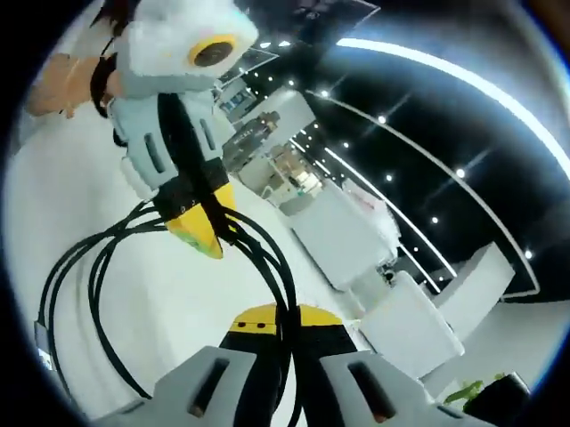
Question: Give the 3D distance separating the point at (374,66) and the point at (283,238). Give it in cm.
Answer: 298.9 centimetres.

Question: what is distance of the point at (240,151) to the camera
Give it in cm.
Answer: 43.8 centimetres.

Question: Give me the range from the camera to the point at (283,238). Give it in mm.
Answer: 640 millimetres.

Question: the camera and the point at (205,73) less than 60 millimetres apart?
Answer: Nope.

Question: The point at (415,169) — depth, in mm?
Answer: 3150 millimetres.

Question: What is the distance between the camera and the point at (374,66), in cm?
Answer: 201.4 centimetres.

